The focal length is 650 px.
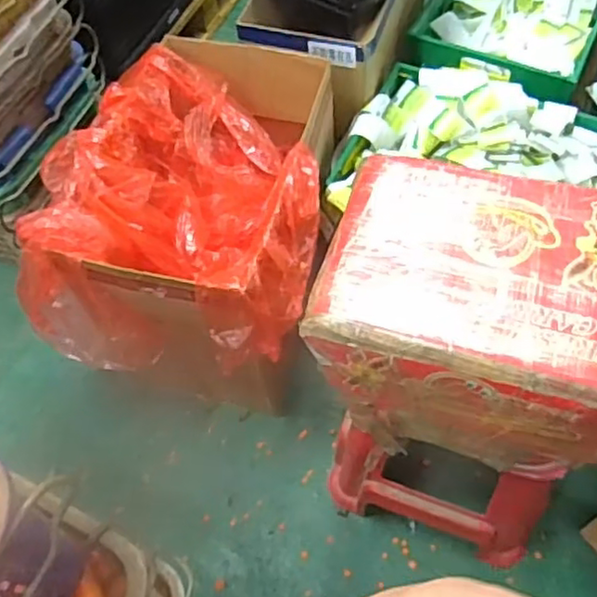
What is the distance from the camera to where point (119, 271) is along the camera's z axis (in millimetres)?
1009

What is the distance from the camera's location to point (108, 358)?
3.921 feet

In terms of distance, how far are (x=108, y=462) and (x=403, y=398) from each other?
2.599ft

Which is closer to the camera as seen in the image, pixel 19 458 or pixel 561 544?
pixel 561 544

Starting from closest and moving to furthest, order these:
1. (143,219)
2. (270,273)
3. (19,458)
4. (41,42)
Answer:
(270,273) → (143,219) → (41,42) → (19,458)

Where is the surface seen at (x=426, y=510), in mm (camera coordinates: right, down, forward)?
(219, 359, 1129)

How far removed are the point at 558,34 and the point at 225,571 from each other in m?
1.405

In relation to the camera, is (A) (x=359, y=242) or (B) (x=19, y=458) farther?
(B) (x=19, y=458)

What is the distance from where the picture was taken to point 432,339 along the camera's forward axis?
76.2 centimetres

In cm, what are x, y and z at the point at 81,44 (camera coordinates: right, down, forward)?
(-46.7, -54.7, 137.6)

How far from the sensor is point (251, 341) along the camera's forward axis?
1.006m

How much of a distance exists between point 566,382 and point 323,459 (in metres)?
0.699

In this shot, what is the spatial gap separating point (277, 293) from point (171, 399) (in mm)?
510

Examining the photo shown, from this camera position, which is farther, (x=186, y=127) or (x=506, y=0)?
(x=506, y=0)

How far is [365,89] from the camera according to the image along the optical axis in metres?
1.316

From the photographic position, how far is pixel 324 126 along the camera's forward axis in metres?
1.277

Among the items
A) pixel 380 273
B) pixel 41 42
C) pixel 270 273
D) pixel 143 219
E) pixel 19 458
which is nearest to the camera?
pixel 380 273

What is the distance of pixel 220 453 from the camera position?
53.87 inches

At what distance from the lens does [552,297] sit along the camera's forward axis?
773mm

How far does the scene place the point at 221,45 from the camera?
1.257 m

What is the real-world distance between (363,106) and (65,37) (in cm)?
63.6

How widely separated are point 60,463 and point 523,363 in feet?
3.539

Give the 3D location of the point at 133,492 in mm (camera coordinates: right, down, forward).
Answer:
(-340, 397, 1362)
